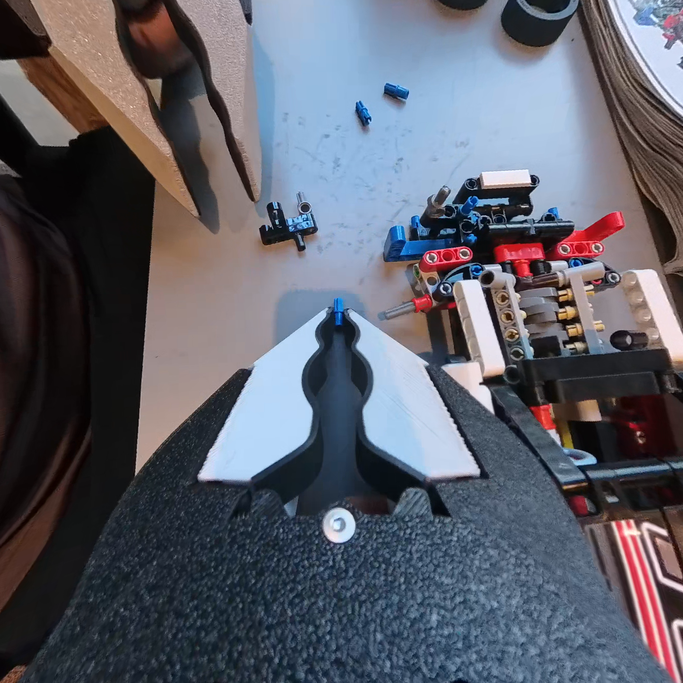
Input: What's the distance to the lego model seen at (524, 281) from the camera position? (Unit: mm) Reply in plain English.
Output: The depth of the lego model seen at (524, 281) is 129 millimeters.
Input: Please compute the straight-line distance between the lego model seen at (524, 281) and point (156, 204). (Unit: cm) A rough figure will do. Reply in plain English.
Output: The lego model seen at (524, 281) and point (156, 204) sit about 20 centimeters from each other.
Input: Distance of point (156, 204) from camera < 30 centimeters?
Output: Yep.
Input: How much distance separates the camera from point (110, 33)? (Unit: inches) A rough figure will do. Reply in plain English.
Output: In this image, the depth of point (110, 33) is roughly 4 inches.
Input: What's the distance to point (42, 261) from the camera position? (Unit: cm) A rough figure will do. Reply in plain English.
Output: Looking through the camera, point (42, 261) is about 22 centimeters away.
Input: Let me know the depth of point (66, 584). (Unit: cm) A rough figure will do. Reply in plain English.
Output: In camera coordinates, point (66, 584) has a depth of 20 centimeters.
